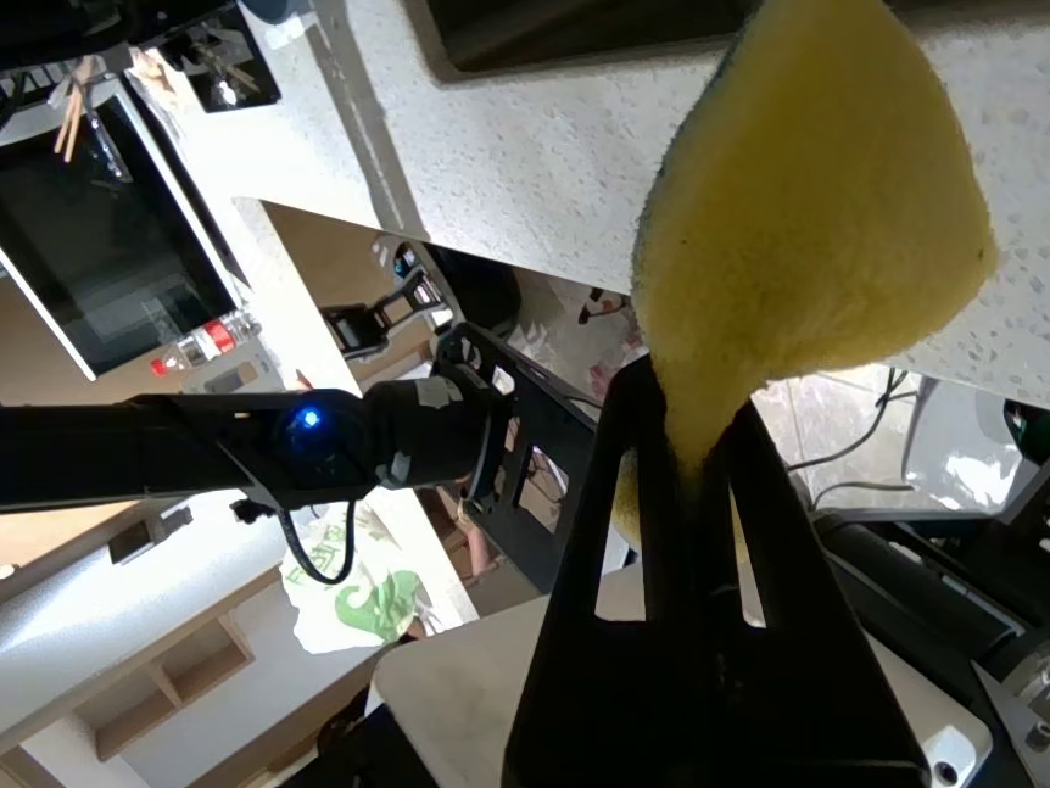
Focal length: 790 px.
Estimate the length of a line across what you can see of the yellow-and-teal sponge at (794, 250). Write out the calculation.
Physical size ≈ 4.5 cm
Edges: (699, 97), (865, 364)
Size in the image = sqrt((865 - 699)^2 + (364 - 97)^2) = 314 px
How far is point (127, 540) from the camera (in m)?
2.88
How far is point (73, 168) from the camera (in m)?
1.11
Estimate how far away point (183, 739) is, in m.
3.77
